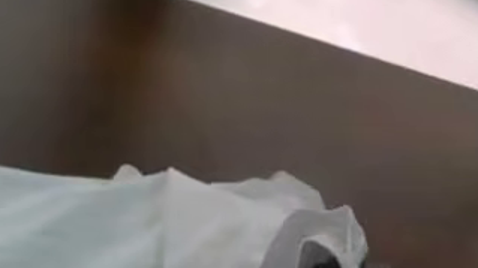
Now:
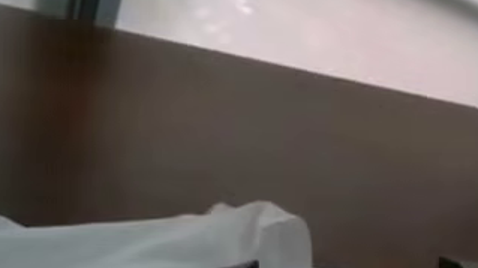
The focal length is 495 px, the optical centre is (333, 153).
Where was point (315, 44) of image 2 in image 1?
[351, 20]
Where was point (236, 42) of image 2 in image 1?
[279, 12]
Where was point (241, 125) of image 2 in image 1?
[291, 100]
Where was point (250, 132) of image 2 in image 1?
[299, 108]
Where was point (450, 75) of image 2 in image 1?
[472, 60]
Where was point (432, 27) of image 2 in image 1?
[462, 14]
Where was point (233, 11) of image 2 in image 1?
out of view
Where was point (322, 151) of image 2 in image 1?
[357, 130]
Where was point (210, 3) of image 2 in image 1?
out of view
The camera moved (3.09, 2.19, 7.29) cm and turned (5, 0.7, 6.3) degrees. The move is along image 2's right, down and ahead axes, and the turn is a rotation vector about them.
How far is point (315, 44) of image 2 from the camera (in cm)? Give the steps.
Same point in image 1: (351, 20)
Lens distortion: small
Without the rotation = (351, 20) rotated by (-5, -0.7, -6.3) degrees = (333, 64)
Shift in y = 64 − 44 = 20 px
Pixels from centre = 64 − 153 = -89 px
Depth = (focal length × move down − pixels from centre × move ahead) / shift = (495 × 2.19 − (-89) × 7.29) / 20 = (1084.05 − (-648.81)) / 20 = 1732.86 / 20 = 86.6 cm
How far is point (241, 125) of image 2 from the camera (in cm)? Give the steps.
Same point in image 1: (291, 100)
Lens distortion: small
Without the rotation = (291, 100) rotated by (-5, -0.7, -6.3) degrees = (282, 149)
Shift in x = 282 − 241 = 41 px
Pixels from centre = 282 − 333 = -51 px
Depth = (focal length × move right − pixels from centre × move ahead) / shift = (495 × 3.09 − (-51) × 7.29) / 41 = (1529.55 − (-371.79)) / 41 = 1901.34 / 41 = 46.4 cm
